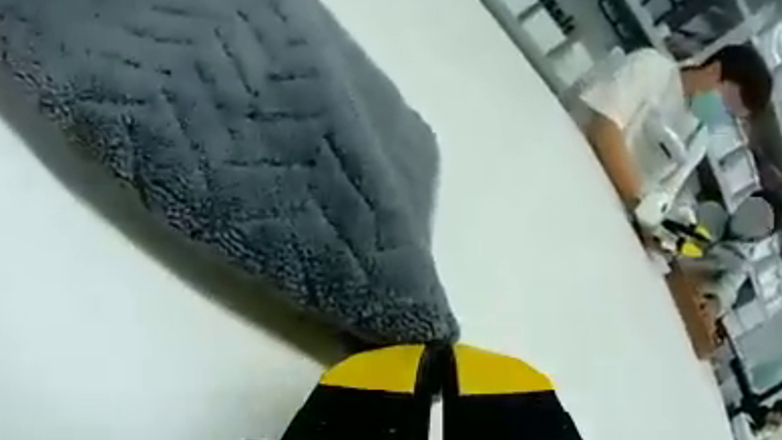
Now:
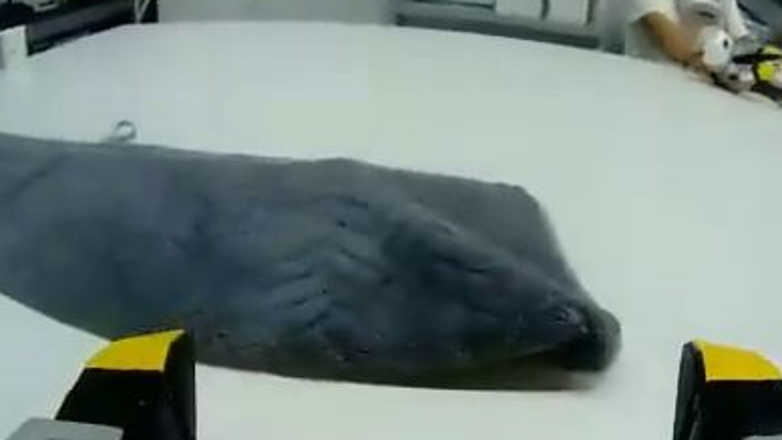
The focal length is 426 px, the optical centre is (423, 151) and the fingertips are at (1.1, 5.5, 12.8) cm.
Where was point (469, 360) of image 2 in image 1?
[300, 304]
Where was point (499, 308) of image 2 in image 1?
[371, 262]
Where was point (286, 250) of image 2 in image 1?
out of view
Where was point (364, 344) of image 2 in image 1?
[167, 172]
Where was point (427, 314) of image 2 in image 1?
[279, 195]
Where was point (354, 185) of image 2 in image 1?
out of view
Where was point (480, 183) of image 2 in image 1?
[400, 98]
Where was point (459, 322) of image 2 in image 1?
[318, 242]
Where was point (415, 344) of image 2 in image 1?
[241, 228]
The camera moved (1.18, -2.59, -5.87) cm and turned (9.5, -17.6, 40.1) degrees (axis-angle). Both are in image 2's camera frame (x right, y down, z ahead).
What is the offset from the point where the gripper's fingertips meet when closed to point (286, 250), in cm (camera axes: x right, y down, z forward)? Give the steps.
Match in image 1: out of view, so can't triangulate
Depth ~ 20.6 cm
Right of the camera ~ -7.0 cm
Down from the camera ~ 5.1 cm
Offset = (right, down, depth) - fingertips = (-7.0, 5.1, 20.6) - (1.1, 5.5, 12.8) = (-8.1, -0.4, 7.8) cm
Would closing now pinch that exact spot? no
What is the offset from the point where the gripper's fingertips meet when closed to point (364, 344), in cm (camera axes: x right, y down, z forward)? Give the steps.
Match in image 1: (167, 172)
Lens distortion: too large to triangulate
Depth ~ 15.3 cm
Right of the camera ~ -2.3 cm
Down from the camera ~ 7.5 cm
Offset = (right, down, depth) - fingertips = (-2.3, 7.5, 15.3) - (1.1, 5.5, 12.8) = (-3.4, 2.0, 2.5) cm
Would closing now pinch that exact spot? no
